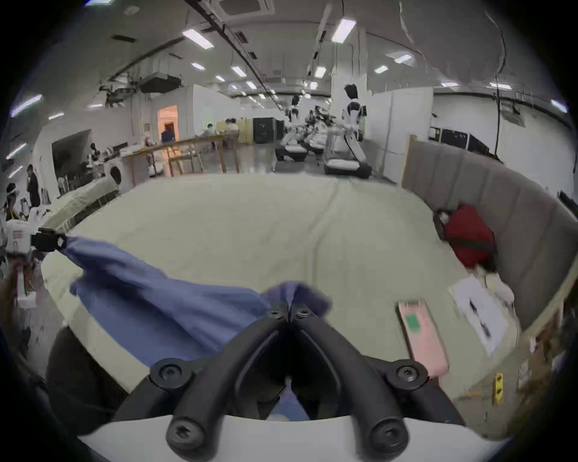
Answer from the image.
1. Tell me whether the spot at pixel column 433, row 163 is closer to the camera than the spot at pixel column 412, row 247.
No.
2. Tell me whether the spot at pixel column 351, row 148 is closer to the camera than the spot at pixel column 198, row 277.
No.
3. Tell me whether the spot at pixel column 254, row 255 is closer to the camera than the spot at pixel column 382, row 346.
No.
4. Compute the norm of the vector from the spot at pixel column 341, row 91 to the spot at pixel column 351, row 148.
Roughly 3.788m.
5. If you stretched a string from the spot at pixel column 433, row 163 straight to the spot at pixel column 382, row 346, how long would it be?
I get 0.884m.
6. distance from the spot at pixel column 254, row 255 to the spot at pixel column 198, row 277?
About 0.130m apart.
7. What is the distance between the camera and the spot at pixel column 341, row 91?
About 4.060m.
